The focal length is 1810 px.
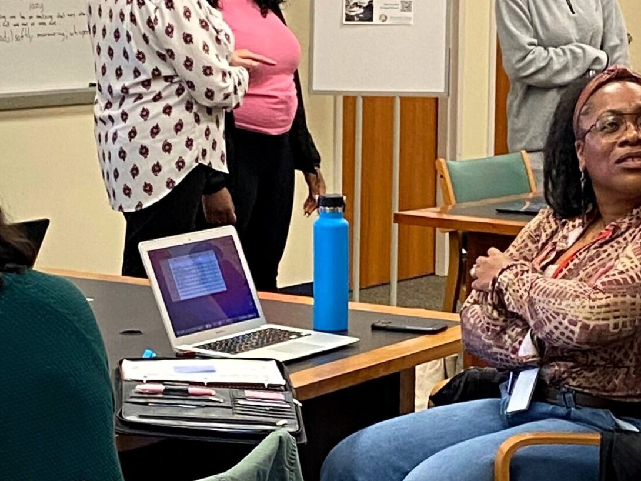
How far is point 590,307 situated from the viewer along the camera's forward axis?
2788 millimetres

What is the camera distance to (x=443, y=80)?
254 inches

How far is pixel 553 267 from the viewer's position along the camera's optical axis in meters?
2.99

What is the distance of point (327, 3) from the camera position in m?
6.39

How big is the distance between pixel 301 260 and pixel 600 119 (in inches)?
158

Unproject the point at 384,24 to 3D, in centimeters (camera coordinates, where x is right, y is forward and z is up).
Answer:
(23, 643, 76)

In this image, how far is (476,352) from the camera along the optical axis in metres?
3.04

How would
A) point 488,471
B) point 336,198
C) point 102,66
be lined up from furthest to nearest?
point 102,66 → point 336,198 → point 488,471

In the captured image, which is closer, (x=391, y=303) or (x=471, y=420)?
(x=471, y=420)

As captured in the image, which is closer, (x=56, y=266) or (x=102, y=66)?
(x=102, y=66)

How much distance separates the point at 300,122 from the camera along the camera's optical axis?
5316mm

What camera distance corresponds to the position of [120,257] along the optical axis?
20.2ft

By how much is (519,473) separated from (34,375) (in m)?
0.96

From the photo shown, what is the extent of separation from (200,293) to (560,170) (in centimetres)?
65

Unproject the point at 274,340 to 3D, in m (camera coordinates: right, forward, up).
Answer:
(-0.08, 3.10, -0.17)

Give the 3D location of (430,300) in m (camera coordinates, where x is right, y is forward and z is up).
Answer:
(0.43, 7.09, -0.23)

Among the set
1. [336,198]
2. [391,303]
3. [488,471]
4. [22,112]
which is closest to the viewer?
[488,471]

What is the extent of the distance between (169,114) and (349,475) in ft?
5.17

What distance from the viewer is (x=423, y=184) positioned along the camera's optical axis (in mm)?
7465

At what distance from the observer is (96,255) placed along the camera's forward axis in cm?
602

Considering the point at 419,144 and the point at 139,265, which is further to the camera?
the point at 419,144

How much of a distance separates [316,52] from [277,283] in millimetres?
834

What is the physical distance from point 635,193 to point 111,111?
181 cm
